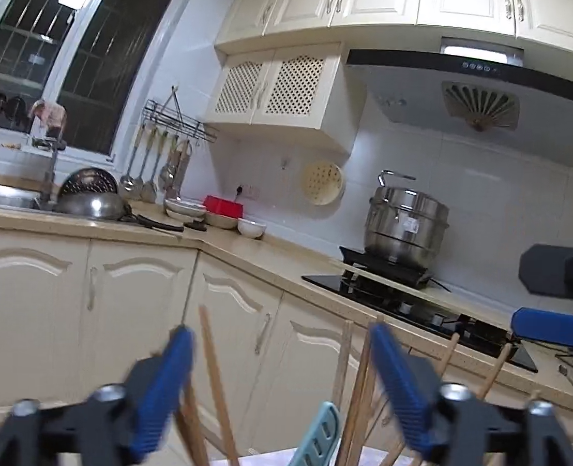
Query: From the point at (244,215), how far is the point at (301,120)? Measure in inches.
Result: around 29.0 inches
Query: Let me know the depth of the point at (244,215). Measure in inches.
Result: around 72.5 inches
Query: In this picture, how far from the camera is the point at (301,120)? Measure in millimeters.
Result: around 1284 millimeters
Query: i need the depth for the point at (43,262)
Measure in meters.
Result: around 0.692 meters
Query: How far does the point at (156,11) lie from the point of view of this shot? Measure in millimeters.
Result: around 1286 millimeters
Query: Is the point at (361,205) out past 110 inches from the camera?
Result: no
